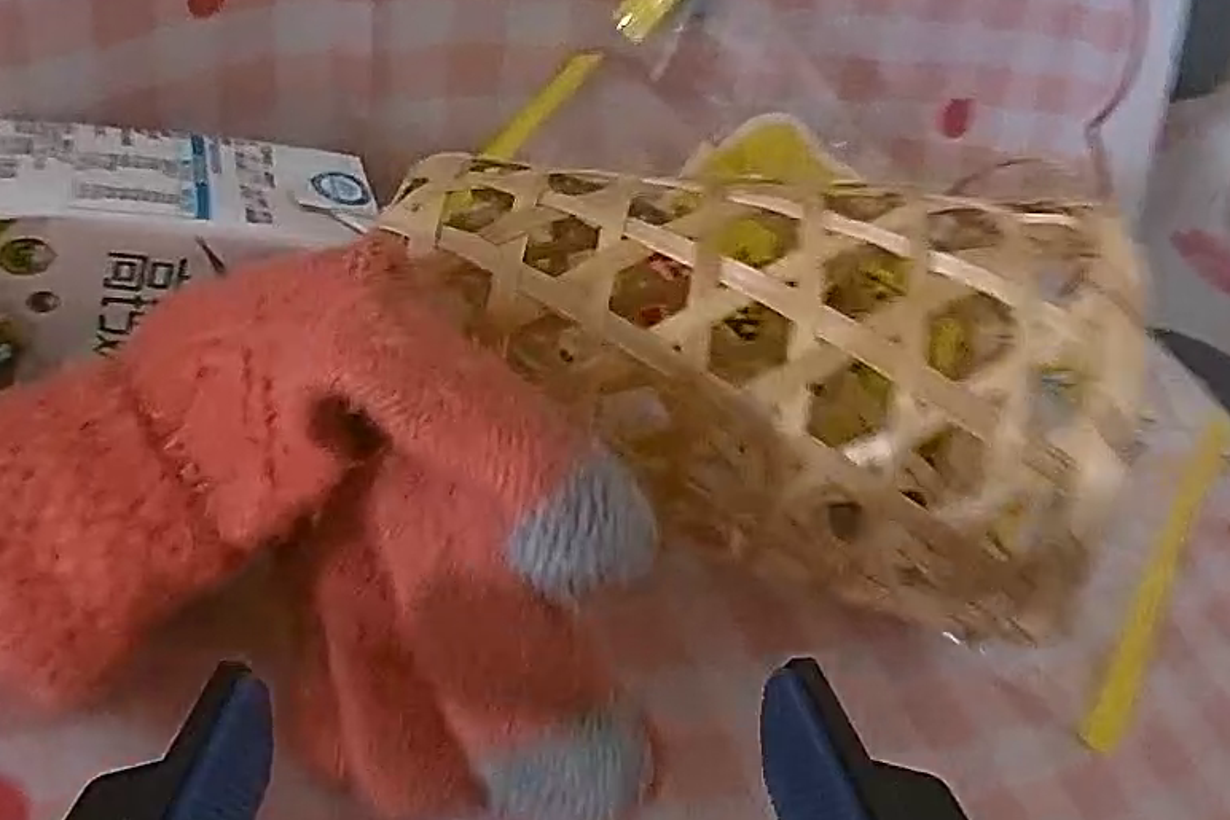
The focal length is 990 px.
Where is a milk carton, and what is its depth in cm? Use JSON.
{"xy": [32, 239], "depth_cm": 17.9}
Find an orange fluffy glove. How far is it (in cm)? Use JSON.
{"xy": [308, 405], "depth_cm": 13.5}
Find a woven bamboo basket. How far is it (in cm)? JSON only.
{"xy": [883, 397], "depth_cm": 14.7}
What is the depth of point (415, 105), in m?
0.245
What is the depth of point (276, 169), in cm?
21.2
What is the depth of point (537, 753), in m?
0.133
